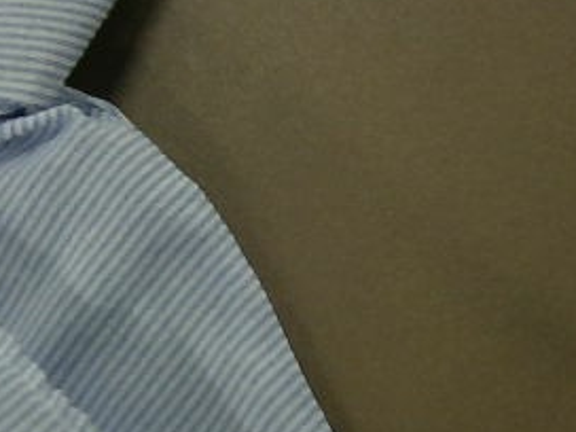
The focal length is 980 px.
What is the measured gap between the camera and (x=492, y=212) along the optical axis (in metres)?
0.203

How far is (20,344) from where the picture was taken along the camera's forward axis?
0.209 metres

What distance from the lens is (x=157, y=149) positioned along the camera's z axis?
21.9cm

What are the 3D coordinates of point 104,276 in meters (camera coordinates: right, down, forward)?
(-0.039, 0.013, 0.209)

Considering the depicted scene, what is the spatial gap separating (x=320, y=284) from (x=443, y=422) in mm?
38

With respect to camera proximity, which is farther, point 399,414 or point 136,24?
point 136,24

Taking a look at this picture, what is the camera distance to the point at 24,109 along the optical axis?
0.222 meters

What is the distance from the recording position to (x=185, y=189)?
0.214 m

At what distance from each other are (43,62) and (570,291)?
0.406 ft

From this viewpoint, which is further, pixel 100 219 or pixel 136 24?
pixel 136 24

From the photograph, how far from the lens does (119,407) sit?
0.669ft

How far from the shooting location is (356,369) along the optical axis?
7.89 inches

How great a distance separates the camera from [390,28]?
0.717 feet

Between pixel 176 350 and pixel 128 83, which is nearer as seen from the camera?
pixel 176 350

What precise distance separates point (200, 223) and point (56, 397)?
0.048 meters

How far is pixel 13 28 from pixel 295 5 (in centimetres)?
6.4

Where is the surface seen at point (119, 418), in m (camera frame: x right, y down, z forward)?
(-0.035, 0.042, 0.203)

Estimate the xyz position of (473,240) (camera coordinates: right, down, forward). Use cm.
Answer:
(3.8, 0.5, 20.3)

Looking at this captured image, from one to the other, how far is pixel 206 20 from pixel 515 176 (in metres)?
0.080

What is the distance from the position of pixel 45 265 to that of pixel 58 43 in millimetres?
50

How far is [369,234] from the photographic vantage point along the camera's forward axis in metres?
0.207
